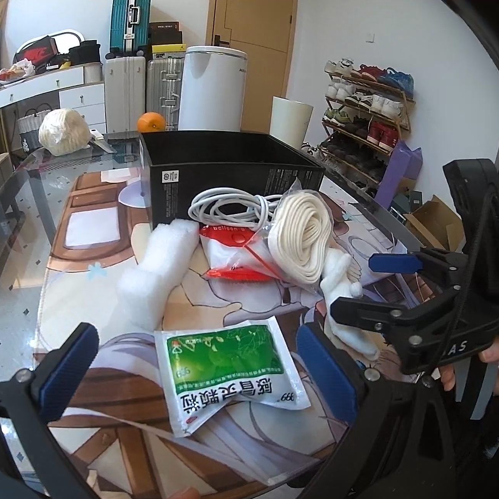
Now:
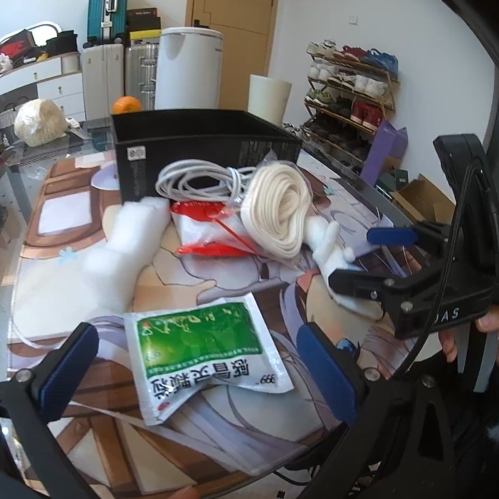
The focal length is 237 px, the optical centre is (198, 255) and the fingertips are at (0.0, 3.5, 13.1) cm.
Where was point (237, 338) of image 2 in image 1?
[261, 358]
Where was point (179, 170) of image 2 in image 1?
[212, 197]
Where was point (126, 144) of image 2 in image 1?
[161, 167]
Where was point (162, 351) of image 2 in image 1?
[191, 369]
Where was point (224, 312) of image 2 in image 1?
[250, 334]
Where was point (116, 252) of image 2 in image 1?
[151, 273]
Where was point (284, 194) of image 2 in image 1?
[307, 222]
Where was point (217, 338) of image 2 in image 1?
[243, 358]
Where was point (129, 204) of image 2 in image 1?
[162, 227]
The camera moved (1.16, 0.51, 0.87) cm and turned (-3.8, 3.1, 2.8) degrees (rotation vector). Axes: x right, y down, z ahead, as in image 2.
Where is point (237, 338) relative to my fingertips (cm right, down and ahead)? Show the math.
Match in image 1: (261, 358)
Lens distortion: too large to triangulate
Depth ≈ 12.6 cm
Right of the camera ≈ 2.2 cm
Down from the camera ≈ 4.6 cm
Offset = (right, down, depth) − fingertips = (2.2, 4.6, 12.6) − (0.0, 3.5, 13.1) = (2.2, 1.1, -0.5) cm
Would closing now pinch that exact spot? maybe
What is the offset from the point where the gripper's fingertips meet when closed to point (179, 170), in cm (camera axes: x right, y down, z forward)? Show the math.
Match in image 1: (212, 197)
Lens distortion: small
Without the rotation = (212, 197) rotated by (3.8, -3.1, -2.8) degrees = (196, 180)
Shift in x = 196 − 179 = 17 px
Pixels from centre = 196 − 198 = -2 px
Depth = (focal length × move right − pixels from centre × move ahead) / shift = (237 × 1.16 − (-2) × 0.87) / 17 = (274.92 − (-1.74)) / 17 = 276.66 / 17 = 16.3 cm
Right of the camera ≈ -1.4 cm
Down from the camera ≈ -6.2 cm
Offset = (right, down, depth) − fingertips = (-1.4, -6.2, 16.3) − (0.0, 3.5, 13.1) = (-1.4, -9.7, 3.2) cm
Would closing now pinch that exact spot? no
